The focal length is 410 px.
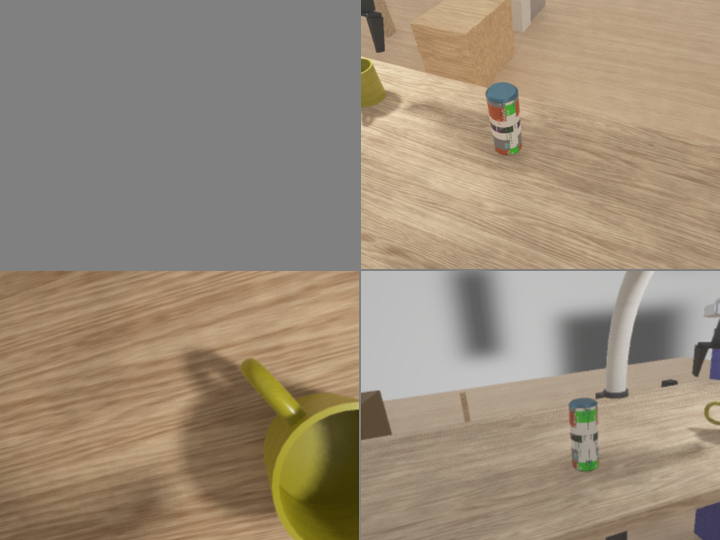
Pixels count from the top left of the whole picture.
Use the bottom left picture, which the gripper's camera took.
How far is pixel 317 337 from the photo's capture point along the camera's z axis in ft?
0.794

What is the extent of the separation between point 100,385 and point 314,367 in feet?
0.437

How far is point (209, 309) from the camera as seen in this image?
0.251 m

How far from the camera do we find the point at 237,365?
250 mm

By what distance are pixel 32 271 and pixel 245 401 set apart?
158mm

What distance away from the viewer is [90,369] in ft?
0.870

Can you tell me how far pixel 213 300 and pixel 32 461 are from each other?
159 millimetres

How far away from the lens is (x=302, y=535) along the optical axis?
0.177 m

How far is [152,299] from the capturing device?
0.256m

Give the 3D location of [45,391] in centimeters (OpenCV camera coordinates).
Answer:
(-8.7, -0.9, 27.1)

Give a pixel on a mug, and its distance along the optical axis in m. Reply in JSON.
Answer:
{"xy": [349, 474], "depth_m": 0.241}

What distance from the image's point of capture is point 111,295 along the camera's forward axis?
25.9cm

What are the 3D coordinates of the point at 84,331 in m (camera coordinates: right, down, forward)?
(-0.060, -0.046, 0.264)

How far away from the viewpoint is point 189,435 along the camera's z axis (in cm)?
25.8
